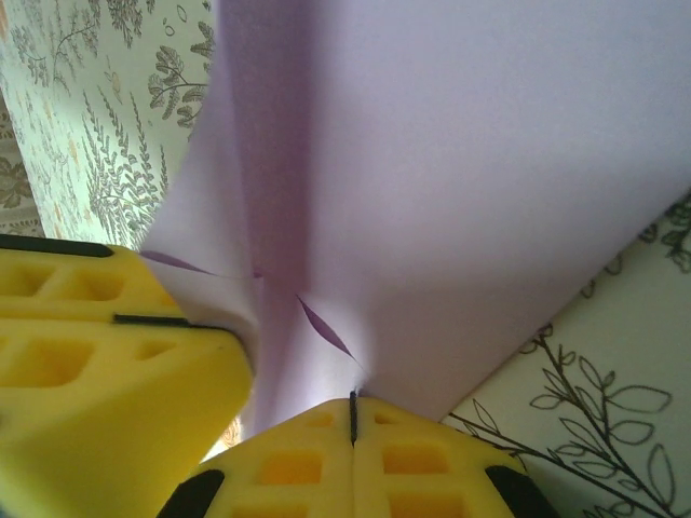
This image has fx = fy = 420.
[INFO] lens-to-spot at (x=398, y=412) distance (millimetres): 81
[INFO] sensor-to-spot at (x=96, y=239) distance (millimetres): 279
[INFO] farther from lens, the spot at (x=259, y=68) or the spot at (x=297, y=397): spot at (x=297, y=397)
